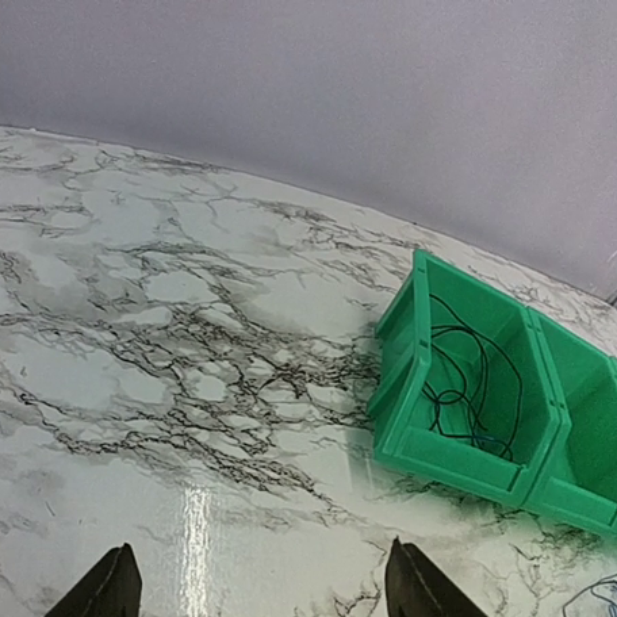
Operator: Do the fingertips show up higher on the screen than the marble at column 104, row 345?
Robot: No.
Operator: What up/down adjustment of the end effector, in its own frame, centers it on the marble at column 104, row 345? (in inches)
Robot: The gripper should go 1.7 inches down.
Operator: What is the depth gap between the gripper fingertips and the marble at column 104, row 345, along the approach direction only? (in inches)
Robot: 7.9 inches ahead.
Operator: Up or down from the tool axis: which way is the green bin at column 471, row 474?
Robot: Move down.
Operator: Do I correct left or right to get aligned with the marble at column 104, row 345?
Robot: It's left for the marble at column 104, row 345.
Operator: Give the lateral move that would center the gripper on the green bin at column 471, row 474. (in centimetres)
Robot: About 13.7 centimetres to the right.
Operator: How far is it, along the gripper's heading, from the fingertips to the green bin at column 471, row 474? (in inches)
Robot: 5.6 inches from the fingertips.
